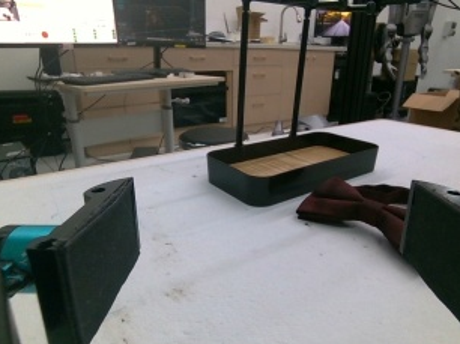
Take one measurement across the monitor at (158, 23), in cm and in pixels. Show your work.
Actual size: about 51.5 cm
Edges: (116, 23), (205, 23)
Apparent size = 205 - 116 = 89 px
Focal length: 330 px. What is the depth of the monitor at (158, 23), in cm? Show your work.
Depth = focal length * actual size / apparent size = 330 * 51.5 / 89 = 191.0 cm
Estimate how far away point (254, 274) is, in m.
0.213
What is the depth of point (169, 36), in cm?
184.7
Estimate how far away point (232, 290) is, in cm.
19.9
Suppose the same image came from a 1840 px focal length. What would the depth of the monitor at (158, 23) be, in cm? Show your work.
Depth = focal length * actual size / apparent size = 1840 * 51.5 / 89 = 1064.7 cm
